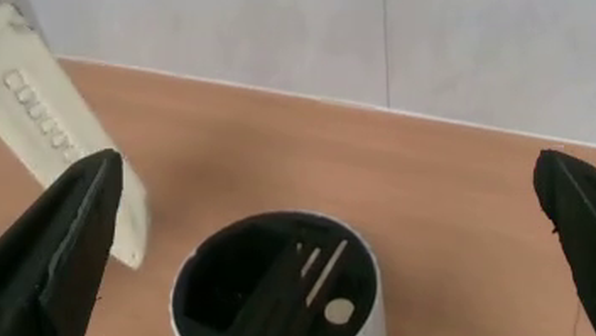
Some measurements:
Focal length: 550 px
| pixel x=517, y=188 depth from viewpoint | 711 millimeters |
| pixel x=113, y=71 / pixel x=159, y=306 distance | 658 millimeters |
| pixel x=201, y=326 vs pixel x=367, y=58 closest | pixel x=201, y=326 |
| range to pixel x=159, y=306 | 634 millimeters |
